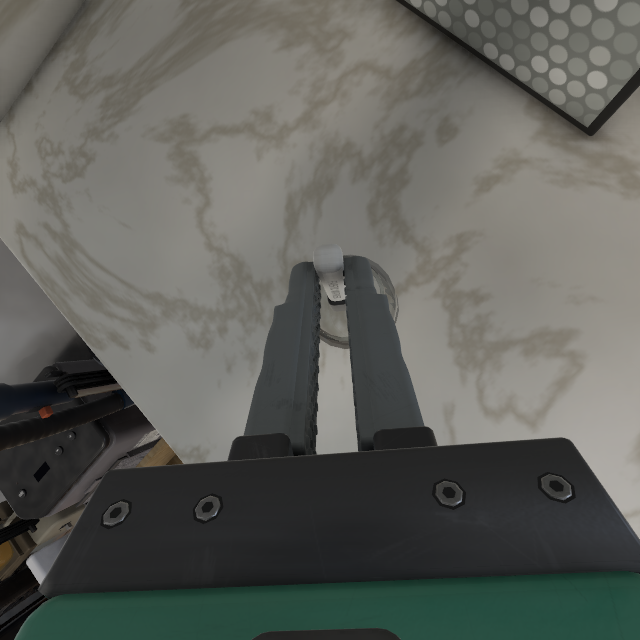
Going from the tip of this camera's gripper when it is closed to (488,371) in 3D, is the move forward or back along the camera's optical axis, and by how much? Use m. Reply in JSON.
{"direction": "forward", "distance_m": 0.197}

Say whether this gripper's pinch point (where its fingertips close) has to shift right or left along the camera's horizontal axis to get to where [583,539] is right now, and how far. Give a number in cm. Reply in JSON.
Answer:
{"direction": "right", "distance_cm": 2.8}

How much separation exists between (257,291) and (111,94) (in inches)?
13.41

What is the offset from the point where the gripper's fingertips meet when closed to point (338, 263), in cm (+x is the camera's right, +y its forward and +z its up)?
(0.2, -2.2, 0.2)

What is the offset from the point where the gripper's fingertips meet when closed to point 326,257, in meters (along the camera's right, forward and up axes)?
(-0.003, -0.022, 0.005)

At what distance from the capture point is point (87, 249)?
48.6cm

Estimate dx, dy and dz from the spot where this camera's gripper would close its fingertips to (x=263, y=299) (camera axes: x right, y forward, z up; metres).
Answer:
(-0.071, 0.257, 0.004)

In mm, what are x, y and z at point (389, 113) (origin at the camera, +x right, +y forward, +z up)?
(75, 397, 224)

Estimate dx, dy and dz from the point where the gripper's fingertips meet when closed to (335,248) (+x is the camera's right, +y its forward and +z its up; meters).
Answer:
(0.001, -0.022, 0.008)

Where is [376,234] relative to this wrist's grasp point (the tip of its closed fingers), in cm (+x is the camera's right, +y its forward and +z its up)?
(5.6, 22.8, 7.2)

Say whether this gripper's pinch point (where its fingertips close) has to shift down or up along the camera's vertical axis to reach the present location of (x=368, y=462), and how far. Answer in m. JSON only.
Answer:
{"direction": "down", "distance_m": 0.044}

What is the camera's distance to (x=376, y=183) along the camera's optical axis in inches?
15.64

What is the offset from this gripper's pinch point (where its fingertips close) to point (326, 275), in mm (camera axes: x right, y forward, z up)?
(-3, -15, -2)

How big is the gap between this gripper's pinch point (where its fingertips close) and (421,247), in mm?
245

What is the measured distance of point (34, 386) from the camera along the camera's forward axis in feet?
1.903

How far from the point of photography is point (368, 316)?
0.117 metres

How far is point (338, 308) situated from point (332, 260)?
109 millimetres

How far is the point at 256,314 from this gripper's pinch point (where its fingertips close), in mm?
270

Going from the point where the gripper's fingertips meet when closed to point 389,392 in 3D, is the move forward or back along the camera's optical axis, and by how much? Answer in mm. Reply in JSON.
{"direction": "back", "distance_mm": 80}
